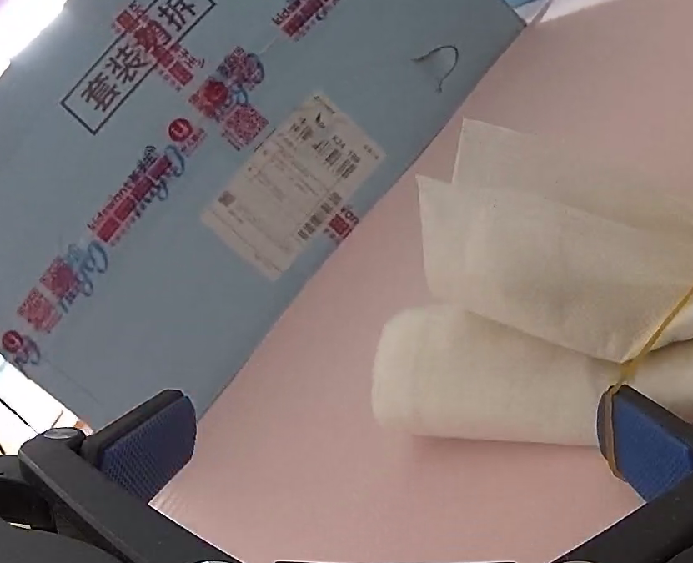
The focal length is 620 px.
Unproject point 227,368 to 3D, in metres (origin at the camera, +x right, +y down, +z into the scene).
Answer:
(-0.089, 0.065, 0.458)

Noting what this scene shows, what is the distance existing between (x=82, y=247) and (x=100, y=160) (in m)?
0.063

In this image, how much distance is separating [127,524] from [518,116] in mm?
347

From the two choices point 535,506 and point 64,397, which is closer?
point 535,506

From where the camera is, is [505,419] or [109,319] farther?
[109,319]

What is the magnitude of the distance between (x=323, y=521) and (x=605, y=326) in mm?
142

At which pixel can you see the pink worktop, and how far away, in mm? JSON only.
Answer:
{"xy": [648, 2], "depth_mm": 321}

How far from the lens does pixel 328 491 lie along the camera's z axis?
25.1 cm

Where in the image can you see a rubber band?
[690,294]

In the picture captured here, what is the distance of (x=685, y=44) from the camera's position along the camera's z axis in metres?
0.256

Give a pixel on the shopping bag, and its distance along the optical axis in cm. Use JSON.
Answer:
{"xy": [564, 253], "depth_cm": 16.6}

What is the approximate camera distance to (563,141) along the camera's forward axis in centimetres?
29.6

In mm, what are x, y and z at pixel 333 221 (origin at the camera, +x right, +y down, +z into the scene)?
(-10, -45, 466)

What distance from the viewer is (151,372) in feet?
1.452

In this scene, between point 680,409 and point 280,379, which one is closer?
point 680,409

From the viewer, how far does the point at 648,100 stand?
0.253 m

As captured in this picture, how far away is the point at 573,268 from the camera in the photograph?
164 millimetres

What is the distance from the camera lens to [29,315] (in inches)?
16.27

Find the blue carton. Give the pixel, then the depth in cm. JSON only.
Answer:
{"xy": [231, 86], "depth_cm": 43.1}

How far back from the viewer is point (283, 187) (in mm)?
452

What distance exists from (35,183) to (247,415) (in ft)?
0.727
